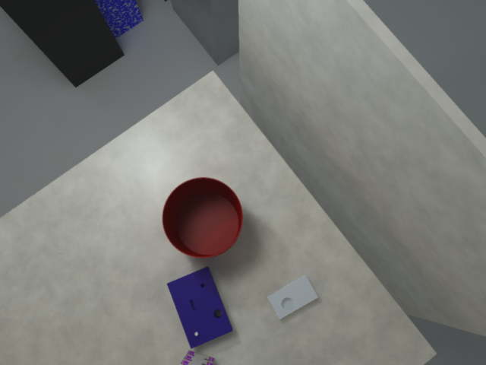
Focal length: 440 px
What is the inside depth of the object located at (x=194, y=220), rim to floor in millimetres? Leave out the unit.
159
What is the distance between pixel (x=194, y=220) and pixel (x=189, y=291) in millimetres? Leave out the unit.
185
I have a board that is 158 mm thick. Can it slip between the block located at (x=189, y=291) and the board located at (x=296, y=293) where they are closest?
Nope.
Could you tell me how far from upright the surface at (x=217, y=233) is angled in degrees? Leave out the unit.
90
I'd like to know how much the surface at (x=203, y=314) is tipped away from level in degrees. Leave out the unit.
0
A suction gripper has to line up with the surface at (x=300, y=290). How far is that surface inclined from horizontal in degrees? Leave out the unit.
0
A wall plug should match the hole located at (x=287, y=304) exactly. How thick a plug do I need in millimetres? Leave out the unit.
32
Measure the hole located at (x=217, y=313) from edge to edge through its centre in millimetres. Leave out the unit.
21
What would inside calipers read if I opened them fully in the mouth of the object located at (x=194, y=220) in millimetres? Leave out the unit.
182
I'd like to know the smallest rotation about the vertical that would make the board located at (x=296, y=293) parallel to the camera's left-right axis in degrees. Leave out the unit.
28
